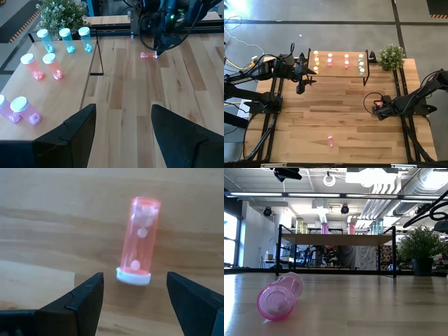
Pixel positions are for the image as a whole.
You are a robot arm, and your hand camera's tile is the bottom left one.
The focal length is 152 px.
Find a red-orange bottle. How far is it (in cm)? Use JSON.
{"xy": [137, 240], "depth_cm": 12.8}
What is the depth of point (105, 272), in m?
0.139
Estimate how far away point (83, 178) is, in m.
0.131
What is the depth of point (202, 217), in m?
0.122
